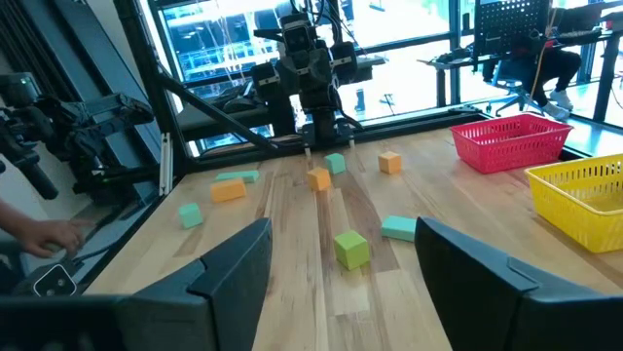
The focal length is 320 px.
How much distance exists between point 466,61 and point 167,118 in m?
2.340

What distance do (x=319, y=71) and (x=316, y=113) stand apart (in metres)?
0.171

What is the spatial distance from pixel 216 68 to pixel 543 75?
3.144m

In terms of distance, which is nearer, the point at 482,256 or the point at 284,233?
the point at 482,256

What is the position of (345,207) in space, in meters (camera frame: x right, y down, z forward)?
(0.044, 0.048, 0.500)

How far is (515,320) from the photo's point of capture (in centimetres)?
5.9

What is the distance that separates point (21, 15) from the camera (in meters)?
1.615

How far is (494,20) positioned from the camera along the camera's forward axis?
7.227ft

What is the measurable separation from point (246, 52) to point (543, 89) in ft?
9.486

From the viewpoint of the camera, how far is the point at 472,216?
0.418 m

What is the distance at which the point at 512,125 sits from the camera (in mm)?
596

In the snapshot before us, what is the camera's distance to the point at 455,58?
2547 millimetres

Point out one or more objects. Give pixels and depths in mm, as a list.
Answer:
- green cube (350,248): 355 mm
- teal block (398,227): 399 mm

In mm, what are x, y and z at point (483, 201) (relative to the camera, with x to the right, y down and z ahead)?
(236, 35, 449)

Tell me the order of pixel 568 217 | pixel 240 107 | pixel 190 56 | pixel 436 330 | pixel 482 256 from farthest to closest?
pixel 190 56
pixel 240 107
pixel 568 217
pixel 436 330
pixel 482 256

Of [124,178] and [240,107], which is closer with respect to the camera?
[124,178]

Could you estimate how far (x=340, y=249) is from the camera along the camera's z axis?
0.365 meters

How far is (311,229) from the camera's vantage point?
456mm
